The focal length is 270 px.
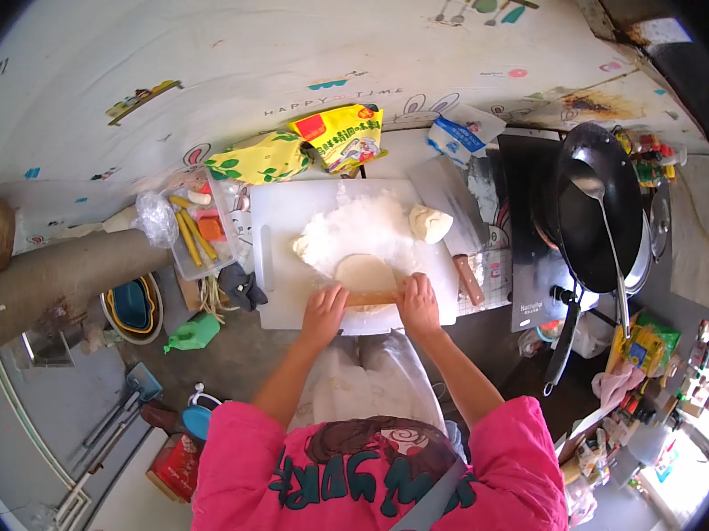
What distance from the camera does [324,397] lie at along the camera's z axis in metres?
0.42

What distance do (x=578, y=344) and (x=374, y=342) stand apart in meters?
1.15

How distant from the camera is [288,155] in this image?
38.1 cm

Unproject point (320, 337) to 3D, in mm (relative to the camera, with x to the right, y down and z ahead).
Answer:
(-62, 134, 493)

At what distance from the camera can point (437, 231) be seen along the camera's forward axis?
1.673 feet

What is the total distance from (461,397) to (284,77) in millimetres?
508

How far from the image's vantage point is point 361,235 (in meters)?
0.54

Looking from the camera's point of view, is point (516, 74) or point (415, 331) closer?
point (516, 74)

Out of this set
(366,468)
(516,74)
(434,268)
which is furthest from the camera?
(434,268)

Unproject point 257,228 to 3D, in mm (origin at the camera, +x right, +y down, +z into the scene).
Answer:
(-201, -78, 542)

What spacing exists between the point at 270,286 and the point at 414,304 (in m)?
0.30

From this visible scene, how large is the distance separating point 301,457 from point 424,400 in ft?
0.85

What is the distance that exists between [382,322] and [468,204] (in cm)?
32.0

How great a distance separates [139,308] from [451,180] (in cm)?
107.7

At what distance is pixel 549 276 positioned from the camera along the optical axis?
510 millimetres

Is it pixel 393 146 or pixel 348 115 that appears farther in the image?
pixel 393 146

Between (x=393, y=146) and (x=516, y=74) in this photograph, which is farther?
(x=393, y=146)

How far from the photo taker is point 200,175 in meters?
0.48

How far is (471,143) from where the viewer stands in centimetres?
47.3

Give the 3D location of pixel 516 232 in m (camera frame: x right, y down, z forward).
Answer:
(0.331, -0.072, 0.487)

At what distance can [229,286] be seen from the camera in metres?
0.56

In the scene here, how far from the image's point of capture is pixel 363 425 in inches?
11.56

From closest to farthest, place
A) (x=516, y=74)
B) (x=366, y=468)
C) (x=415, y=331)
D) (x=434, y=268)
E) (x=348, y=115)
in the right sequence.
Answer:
1. (x=366, y=468)
2. (x=516, y=74)
3. (x=348, y=115)
4. (x=415, y=331)
5. (x=434, y=268)
